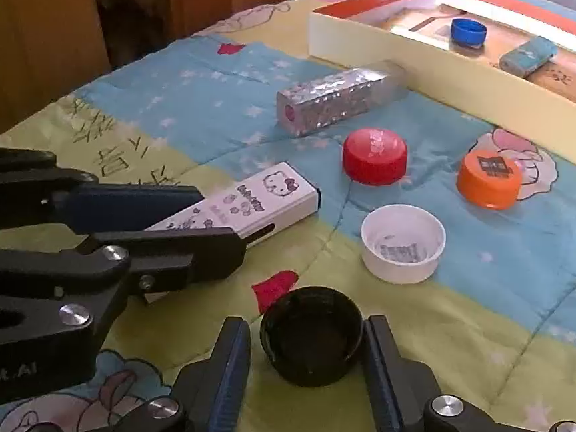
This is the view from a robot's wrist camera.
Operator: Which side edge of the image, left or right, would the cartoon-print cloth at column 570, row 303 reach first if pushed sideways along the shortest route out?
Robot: Right
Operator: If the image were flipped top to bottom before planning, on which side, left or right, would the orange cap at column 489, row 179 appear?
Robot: Right
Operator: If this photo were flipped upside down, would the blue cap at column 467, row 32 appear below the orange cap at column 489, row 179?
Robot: Yes
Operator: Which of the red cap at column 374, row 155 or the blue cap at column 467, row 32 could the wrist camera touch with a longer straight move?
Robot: The blue cap
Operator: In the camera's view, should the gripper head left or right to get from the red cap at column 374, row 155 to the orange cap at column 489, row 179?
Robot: Right
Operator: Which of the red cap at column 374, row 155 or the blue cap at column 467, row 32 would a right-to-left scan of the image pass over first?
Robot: The blue cap
